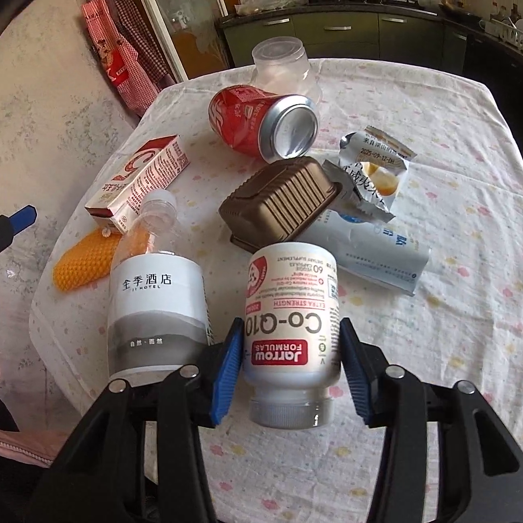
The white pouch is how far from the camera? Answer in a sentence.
The camera sees the white pouch at a depth of 129 millimeters.

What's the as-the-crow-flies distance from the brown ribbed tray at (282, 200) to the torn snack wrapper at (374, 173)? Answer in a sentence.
In the real scene, the brown ribbed tray and the torn snack wrapper are separated by 79 millimeters, point to point.

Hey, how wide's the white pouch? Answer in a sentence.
The width across the white pouch works out to 30 millimeters.

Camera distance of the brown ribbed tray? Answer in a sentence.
The image puts the brown ribbed tray at a depth of 127 millimeters.

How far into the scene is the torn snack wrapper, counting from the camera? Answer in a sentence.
Relative to the camera, the torn snack wrapper sits at a depth of 162 millimeters.

